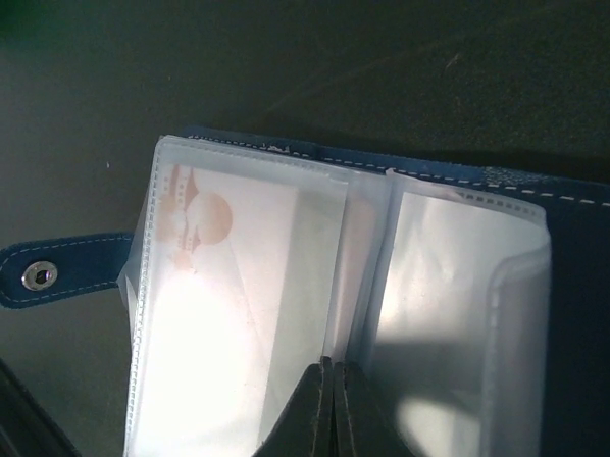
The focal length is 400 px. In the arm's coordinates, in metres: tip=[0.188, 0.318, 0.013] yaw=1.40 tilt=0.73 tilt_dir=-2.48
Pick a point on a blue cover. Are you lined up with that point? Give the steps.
Blue cover: pixel (597, 428)
Spot straight below the gripper: (349, 377)
Gap right in the image ≈ 0.052 m
Gap up in the image ≈ 0.000 m
Image right, in the arm's axes = (cos(yaw), sin(yaw)) = (cos(1.40), sin(1.40)) = (0.170, 0.985)
Image up, in the arm's axes = (-sin(yaw), cos(yaw)) = (-0.985, 0.170)
Move = gap right * image right + gap up * image up = 0.052 * (0.170, 0.985) + 0.000 * (-0.985, 0.170) = (0.009, 0.051) m
Target = tip + move = (0.188, 0.318) + (0.009, 0.051) = (0.197, 0.369) m
Length of the move = sqrt(0.009^2 + 0.051^2) = 0.052 m
Lined up (within 0.02 m)? 0.052 >= 0.02, so no
